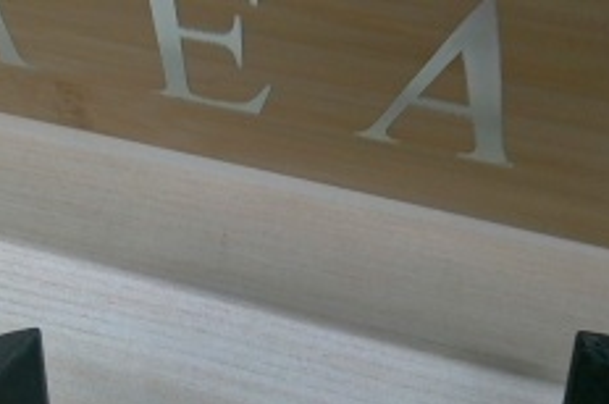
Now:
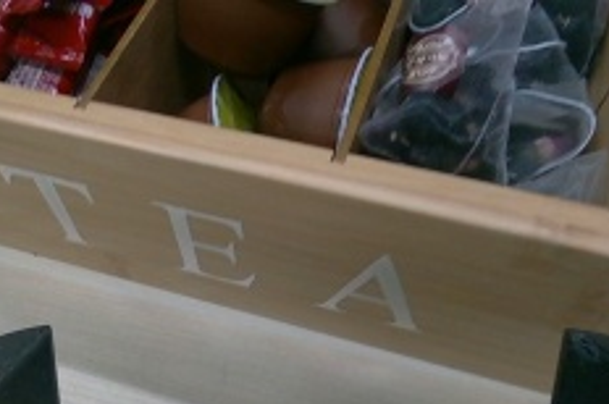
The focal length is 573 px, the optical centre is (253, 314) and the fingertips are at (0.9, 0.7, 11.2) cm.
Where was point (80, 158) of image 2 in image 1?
out of view
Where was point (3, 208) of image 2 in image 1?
out of view
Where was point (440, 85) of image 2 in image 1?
out of view
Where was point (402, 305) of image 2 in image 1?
[494, 113]
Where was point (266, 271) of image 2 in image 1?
[287, 75]
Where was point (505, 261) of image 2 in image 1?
out of view
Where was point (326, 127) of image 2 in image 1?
out of view
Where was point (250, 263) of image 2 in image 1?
[265, 62]
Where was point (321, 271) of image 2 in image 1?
[374, 58]
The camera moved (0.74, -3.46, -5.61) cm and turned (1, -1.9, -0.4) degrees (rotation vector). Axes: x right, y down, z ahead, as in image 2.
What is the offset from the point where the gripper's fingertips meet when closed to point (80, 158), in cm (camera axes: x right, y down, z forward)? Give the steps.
In image 1: out of view, so can't triangulate
Estimated depth ≈ 15.6 cm
Right of the camera = (x − centre x) × depth ÷ focal length = (80 − 253) × 15.6 ÷ 573 = -4.7 cm
Down from the camera = (y − centre y) × depth ÷ focal length = (158 − 314) × 15.6 ÷ 573 = -4.2 cm
From the fingertips = (right, down, depth) − fingertips = (-4.7, -4.2, 15.6) − (0.9, 0.7, 11.2) = (-5.6, -4.9, 4.4) cm
If I closed now, would that point be between the fingertips? no
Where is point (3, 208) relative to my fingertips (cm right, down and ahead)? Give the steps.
In image 1: out of view, so can't triangulate
Estimated depth ≈ 19.6 cm
Right of the camera = (x − centre x) × depth ÷ focal length = (3 − 253) × 19.6 ÷ 573 = -8.6 cm
Down from the camera = (y − centre y) × depth ÷ focal length = (208 − 314) × 19.6 ÷ 573 = -3.6 cm
From the fingertips = (right, down, depth) − fingertips = (-8.6, -3.6, 19.6) − (0.9, 0.7, 11.2) = (-9.5, -4.3, 8.4) cm
If I closed now, would that point be between the fingertips? no
